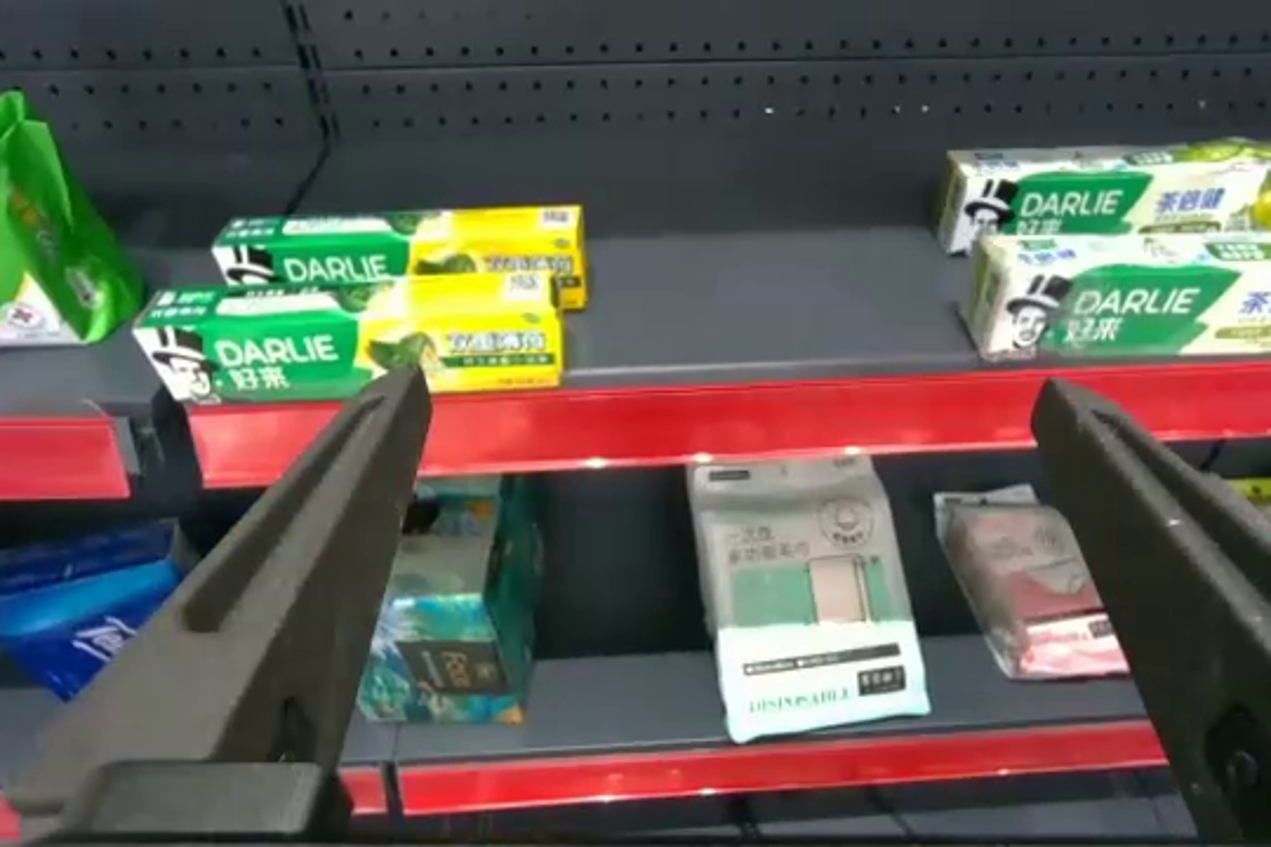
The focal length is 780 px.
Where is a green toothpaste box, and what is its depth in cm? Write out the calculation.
Position in the image: (1232, 292)
Endpoints: (1197, 236), (1199, 353)
Apparent span = √((1199 - 1197)² + (353 - 236)²) = 117 px
Physical span ≈ 5.7 cm
Depth = focal length · physical span / apparent span = 780 · 5.7 / 117 = 38.0 cm
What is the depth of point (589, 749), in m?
0.642
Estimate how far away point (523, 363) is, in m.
0.360
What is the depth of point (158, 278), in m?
0.440
